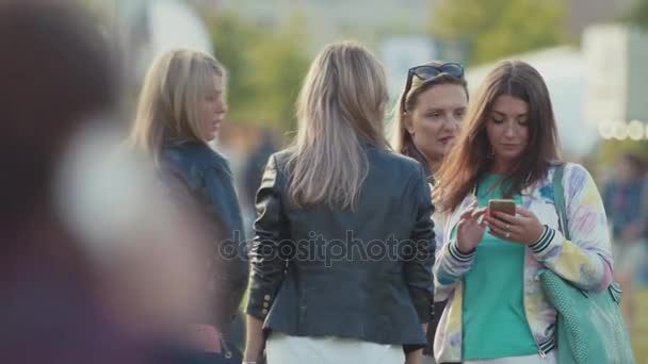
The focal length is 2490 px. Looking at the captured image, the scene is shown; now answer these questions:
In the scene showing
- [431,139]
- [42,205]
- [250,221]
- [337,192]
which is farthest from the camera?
[250,221]

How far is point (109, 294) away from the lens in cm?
367

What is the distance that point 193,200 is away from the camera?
10578mm

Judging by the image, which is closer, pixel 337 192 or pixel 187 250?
pixel 187 250

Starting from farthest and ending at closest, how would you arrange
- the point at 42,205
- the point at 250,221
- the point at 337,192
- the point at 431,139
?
the point at 250,221, the point at 431,139, the point at 337,192, the point at 42,205

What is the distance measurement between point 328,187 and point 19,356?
4.68 meters

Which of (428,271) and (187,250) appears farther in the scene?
(428,271)

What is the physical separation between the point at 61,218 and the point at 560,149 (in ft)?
18.6

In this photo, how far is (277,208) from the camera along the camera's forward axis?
8.52 metres

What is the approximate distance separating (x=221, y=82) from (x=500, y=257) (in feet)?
9.03

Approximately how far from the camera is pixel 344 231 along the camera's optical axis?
829cm

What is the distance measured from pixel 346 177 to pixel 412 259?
43 centimetres

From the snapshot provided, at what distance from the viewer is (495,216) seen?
844 centimetres

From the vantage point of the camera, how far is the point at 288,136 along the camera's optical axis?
35.0 feet

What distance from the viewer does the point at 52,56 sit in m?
3.50

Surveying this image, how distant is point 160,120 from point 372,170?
2.60 m

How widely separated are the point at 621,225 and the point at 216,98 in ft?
55.4

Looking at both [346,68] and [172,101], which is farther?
[172,101]

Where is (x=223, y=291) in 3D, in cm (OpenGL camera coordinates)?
(-43, -47, -1063)

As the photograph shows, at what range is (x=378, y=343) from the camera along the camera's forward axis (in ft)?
27.6

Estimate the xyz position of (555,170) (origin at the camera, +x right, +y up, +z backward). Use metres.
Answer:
(0.82, 0.04, -8.87)

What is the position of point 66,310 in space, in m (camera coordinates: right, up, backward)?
(-0.38, -0.19, -3.66)

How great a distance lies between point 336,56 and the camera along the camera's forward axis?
344 inches
